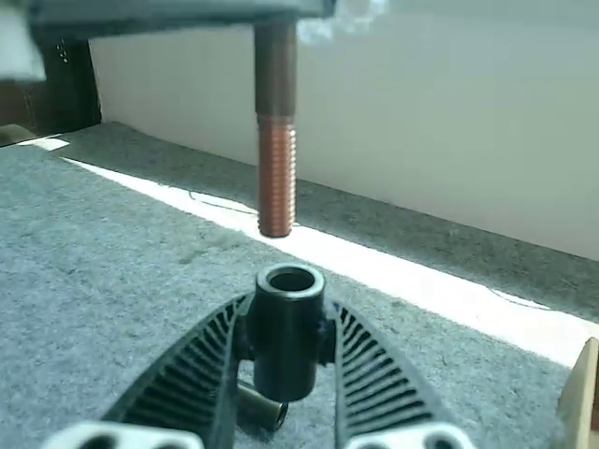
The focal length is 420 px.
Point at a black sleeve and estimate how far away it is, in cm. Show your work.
Position in the image: (286, 327)
Endpoints: (283, 263), (289, 401)
Size in the image = √((289 - 283)² + (401 - 263)²) = 138 px
Actual size ≈ 3.8 cm
Distance from the camera = focal length · actual size / size in the image = 420 · 3.8 / 138 = 11.6 cm
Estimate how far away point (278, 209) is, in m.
0.11
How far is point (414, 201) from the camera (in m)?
0.50
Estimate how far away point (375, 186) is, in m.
0.52
